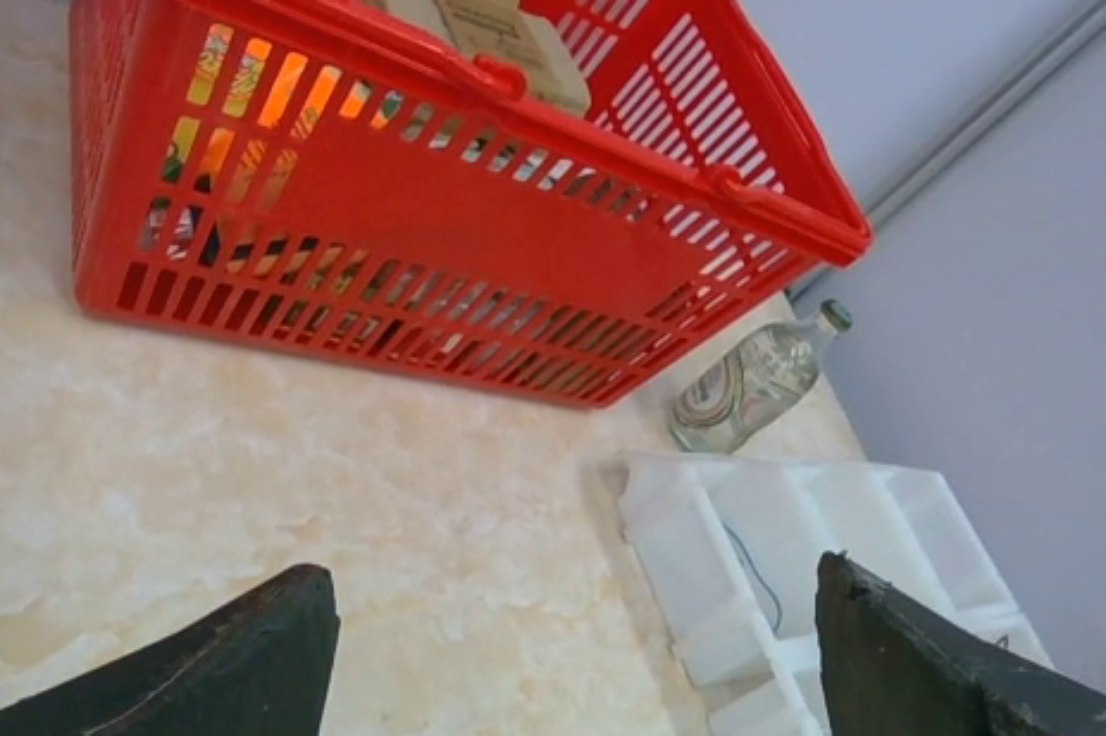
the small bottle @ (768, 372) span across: 64 millimetres
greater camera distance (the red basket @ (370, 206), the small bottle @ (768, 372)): The small bottle
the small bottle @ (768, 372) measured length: 168 millimetres
